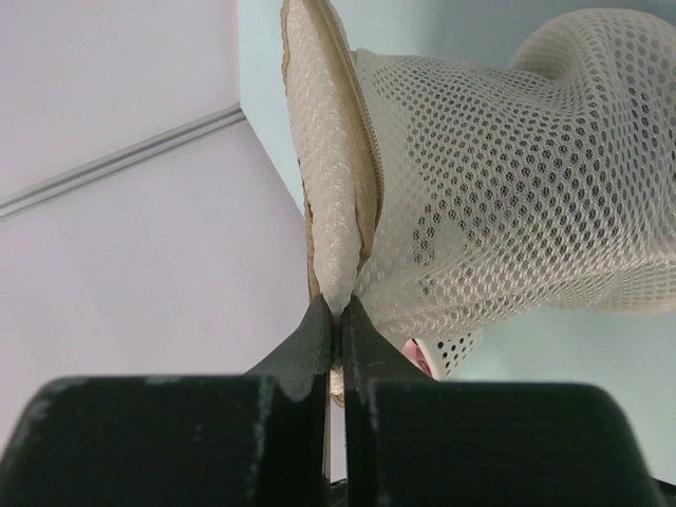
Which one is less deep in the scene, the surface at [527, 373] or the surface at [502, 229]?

The surface at [502, 229].

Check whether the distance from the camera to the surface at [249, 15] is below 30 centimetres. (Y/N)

N.

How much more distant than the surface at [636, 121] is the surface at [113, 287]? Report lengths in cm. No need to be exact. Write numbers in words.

Sixty-four centimetres.

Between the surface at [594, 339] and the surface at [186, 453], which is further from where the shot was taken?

The surface at [594, 339].

